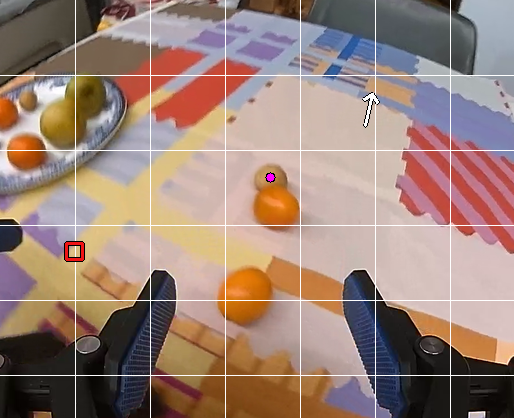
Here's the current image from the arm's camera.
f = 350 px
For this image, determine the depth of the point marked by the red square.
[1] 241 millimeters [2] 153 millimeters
[1]
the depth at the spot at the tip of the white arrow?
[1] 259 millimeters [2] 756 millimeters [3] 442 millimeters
[3]
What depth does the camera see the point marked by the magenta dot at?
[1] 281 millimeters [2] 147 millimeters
[1]
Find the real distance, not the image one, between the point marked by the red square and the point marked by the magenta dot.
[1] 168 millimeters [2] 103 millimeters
[1]
